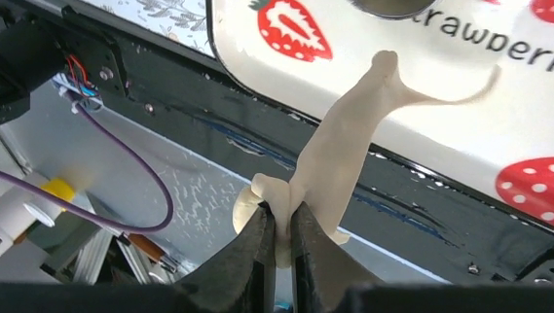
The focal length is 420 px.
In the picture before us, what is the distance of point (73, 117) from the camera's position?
0.582m

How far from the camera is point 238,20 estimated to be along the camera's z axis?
303mm

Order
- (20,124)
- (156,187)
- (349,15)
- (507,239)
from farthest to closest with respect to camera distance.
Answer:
(20,124)
(156,187)
(507,239)
(349,15)

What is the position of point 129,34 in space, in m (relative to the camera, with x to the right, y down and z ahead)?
(-0.138, -0.115, 0.398)

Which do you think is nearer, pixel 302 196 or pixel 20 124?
pixel 302 196

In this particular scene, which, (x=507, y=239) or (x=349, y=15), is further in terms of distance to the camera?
(x=507, y=239)

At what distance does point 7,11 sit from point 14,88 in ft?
0.376

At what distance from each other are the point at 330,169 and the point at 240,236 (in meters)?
0.050

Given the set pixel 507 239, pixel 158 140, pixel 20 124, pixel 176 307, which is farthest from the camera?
pixel 20 124

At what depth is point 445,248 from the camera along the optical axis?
0.364 metres

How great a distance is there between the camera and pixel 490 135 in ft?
0.870

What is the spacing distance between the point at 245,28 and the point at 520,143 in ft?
0.657

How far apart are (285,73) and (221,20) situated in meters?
0.060

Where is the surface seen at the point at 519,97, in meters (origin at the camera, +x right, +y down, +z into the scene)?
(0.140, -0.034, 0.238)

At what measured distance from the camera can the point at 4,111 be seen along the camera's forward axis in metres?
0.397

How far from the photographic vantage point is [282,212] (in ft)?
0.415

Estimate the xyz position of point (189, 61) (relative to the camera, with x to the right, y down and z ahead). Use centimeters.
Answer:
(-7.8, -8.4, 37.5)

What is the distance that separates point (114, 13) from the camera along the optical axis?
382 mm

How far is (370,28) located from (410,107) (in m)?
0.062

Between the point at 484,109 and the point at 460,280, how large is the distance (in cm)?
19.7

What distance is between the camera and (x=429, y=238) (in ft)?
1.206

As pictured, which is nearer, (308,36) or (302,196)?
(302,196)

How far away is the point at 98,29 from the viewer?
40.7cm
